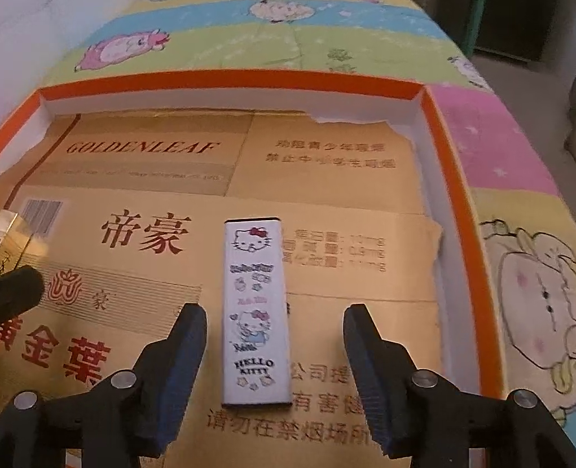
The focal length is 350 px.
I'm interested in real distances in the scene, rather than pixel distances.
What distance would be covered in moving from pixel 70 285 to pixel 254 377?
0.10 m

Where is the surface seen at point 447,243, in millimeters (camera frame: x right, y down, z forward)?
(74, 5, 151)

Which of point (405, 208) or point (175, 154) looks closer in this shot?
point (405, 208)

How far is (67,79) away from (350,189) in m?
0.33

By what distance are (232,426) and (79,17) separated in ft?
1.78

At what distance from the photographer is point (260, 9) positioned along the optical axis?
38.7cm

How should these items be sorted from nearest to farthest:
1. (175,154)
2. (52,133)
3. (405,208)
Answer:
(405,208) → (175,154) → (52,133)

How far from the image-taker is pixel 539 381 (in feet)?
0.38

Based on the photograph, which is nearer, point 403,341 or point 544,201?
point 403,341

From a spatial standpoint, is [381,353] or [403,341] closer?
[381,353]

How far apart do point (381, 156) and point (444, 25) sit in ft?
6.92

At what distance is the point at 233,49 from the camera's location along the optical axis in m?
0.30

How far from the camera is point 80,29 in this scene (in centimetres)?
38.0

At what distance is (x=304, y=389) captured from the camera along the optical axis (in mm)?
121

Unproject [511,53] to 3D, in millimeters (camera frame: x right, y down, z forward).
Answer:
(1298, -1012, 1494)

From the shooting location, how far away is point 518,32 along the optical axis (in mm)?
1379

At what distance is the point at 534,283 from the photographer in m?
0.15

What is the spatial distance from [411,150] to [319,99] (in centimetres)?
6.8

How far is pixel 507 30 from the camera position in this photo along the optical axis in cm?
138.8

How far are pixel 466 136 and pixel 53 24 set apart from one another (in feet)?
1.62

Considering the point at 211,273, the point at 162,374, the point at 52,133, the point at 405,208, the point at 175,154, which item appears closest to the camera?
the point at 162,374

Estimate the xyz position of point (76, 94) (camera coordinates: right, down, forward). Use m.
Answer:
(-0.166, -0.108, 0.221)

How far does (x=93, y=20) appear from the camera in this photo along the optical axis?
405 millimetres
